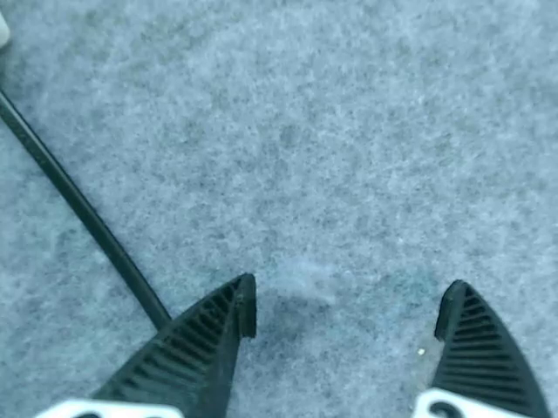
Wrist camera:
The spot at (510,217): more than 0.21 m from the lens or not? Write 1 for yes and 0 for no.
0
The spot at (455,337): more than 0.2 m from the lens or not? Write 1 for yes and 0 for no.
0
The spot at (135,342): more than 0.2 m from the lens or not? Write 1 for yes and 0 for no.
0
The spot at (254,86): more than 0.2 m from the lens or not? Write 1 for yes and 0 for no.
0
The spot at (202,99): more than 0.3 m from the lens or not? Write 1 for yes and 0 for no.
0
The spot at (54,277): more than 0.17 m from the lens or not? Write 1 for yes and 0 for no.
0
